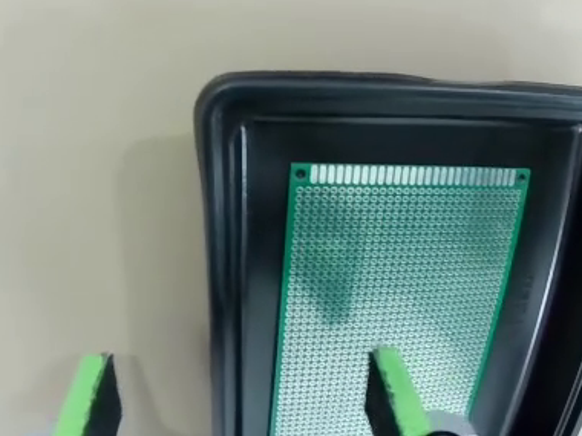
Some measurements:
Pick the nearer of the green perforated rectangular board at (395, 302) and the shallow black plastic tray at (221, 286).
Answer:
the shallow black plastic tray
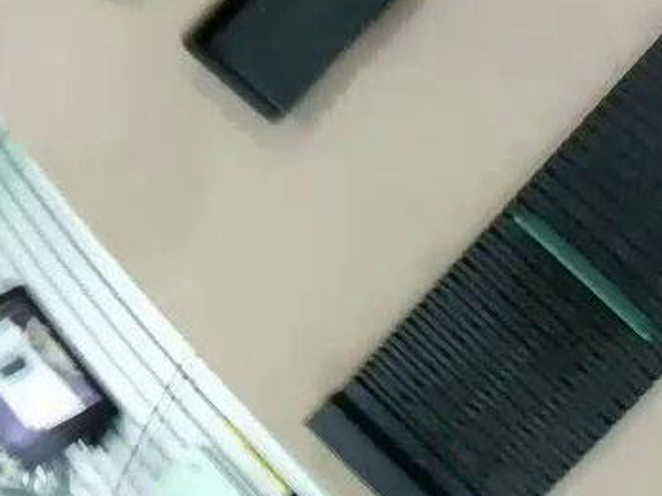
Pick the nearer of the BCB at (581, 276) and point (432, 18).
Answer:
the BCB at (581, 276)
